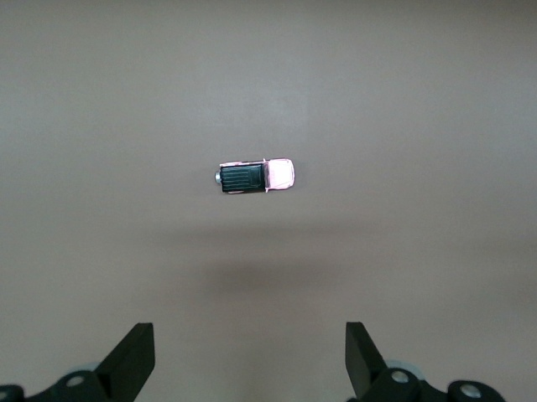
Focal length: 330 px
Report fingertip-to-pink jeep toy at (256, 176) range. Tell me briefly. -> 38.7 cm away.
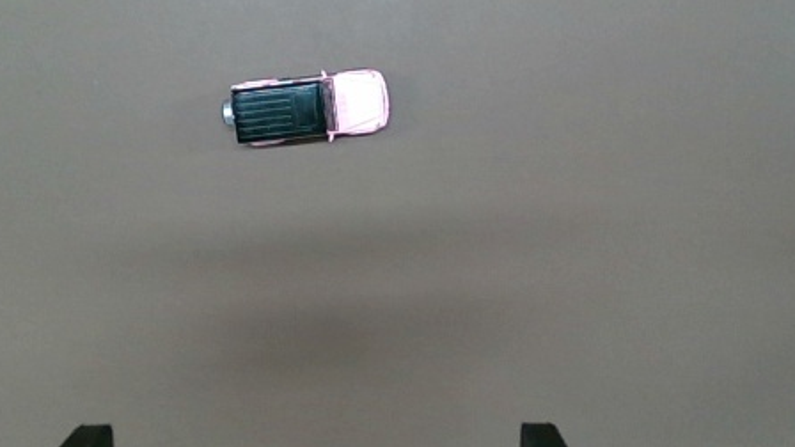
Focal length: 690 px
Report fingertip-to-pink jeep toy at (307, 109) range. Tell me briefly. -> 39.3 cm away.
